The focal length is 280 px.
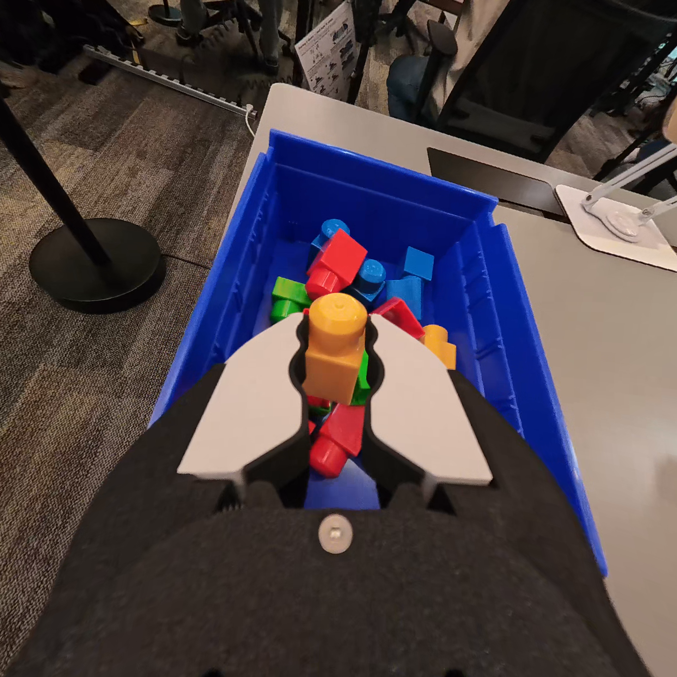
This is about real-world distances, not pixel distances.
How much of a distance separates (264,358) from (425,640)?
0.076 metres

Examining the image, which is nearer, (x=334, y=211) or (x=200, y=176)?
(x=334, y=211)

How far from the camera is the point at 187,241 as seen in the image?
1.183 metres

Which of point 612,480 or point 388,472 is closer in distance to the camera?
point 388,472

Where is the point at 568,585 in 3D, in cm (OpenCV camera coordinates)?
(3.8, 4.1, 4.7)

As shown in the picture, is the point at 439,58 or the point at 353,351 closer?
the point at 353,351

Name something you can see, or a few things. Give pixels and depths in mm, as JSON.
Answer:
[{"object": "dark mat", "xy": [491, 179], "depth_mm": 492}, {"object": "blue bin", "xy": [487, 330], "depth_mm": 236}, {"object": "yellow block", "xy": [335, 351], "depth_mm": 135}]

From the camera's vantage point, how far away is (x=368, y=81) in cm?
222.7

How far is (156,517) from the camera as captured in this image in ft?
0.178

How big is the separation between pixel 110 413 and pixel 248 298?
91.0 centimetres

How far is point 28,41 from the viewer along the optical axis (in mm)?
1391

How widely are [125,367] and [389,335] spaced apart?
3.517ft

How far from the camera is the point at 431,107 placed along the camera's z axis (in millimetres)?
1080

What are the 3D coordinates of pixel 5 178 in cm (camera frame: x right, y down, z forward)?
(-130.2, -62.4, 111.0)

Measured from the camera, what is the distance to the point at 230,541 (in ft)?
0.158

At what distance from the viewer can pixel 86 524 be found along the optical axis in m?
0.053

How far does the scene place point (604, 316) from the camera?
391 mm

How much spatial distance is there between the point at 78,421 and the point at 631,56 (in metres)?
1.908
